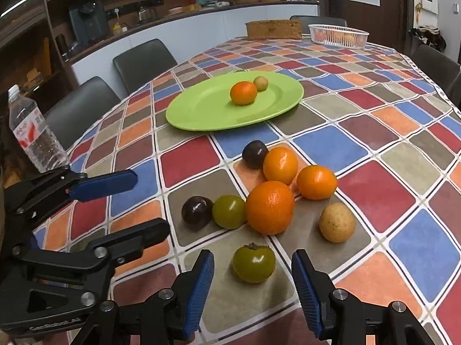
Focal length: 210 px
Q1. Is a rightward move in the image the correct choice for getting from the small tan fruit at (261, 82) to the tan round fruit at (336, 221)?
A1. Yes

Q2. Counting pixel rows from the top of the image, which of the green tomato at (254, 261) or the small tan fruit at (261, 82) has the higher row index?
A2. The green tomato

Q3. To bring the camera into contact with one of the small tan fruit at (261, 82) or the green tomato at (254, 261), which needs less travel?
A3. The green tomato

